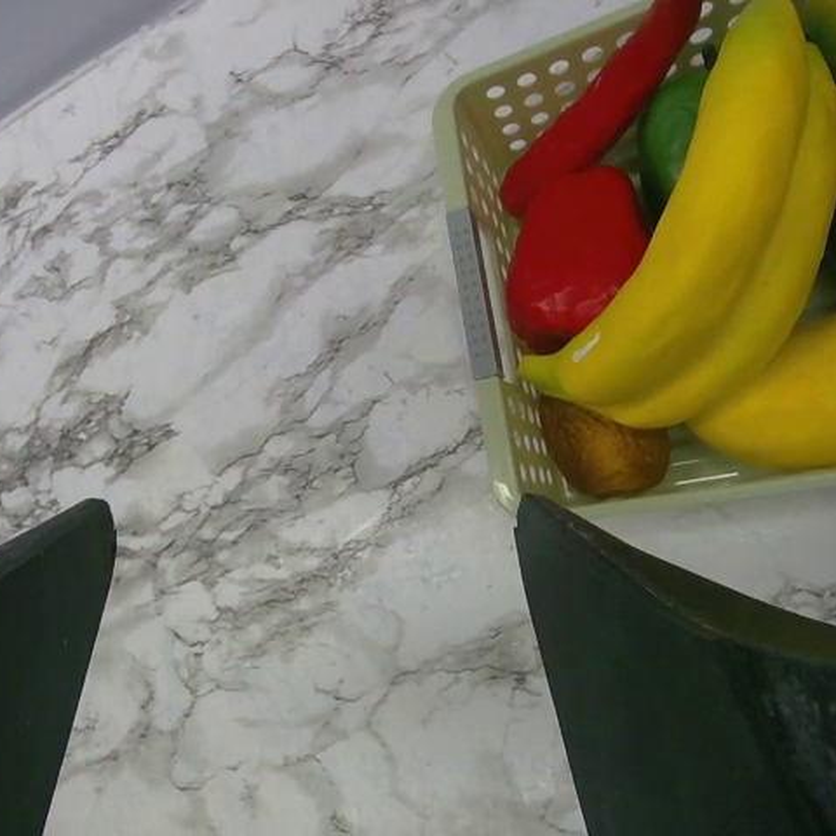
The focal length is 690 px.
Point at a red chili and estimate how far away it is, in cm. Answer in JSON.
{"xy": [605, 103], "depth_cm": 30.6}
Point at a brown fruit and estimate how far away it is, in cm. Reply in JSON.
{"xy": [601, 450], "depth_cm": 30.1}
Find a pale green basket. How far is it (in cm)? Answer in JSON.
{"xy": [476, 314], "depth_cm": 29.9}
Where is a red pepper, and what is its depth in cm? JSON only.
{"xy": [573, 251], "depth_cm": 30.1}
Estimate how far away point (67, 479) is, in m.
0.517
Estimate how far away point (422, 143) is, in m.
0.417
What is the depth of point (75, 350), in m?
0.529
